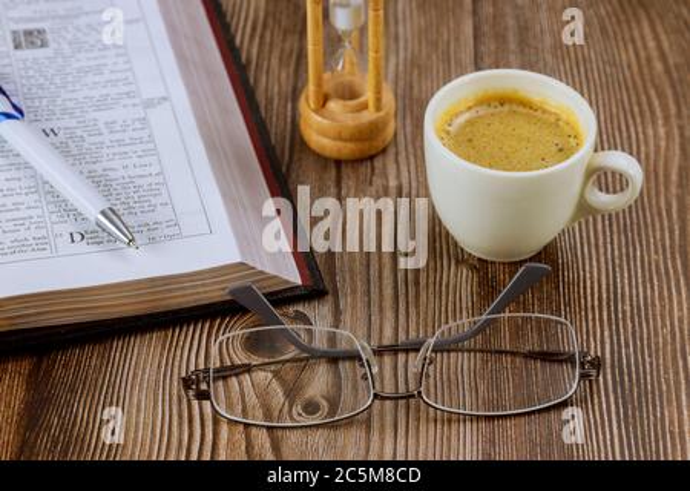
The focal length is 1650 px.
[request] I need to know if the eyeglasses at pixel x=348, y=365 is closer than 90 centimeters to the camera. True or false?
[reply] true
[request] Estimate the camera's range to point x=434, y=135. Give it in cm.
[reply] 58.6 centimeters
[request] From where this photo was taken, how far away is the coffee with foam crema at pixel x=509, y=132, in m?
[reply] 0.609 meters
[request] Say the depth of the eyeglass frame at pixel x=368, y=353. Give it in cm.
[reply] 57.7 centimeters
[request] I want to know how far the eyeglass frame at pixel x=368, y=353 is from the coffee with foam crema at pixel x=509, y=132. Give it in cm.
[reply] 10.1 centimeters
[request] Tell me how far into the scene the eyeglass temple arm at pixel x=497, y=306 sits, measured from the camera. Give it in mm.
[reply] 590 millimeters
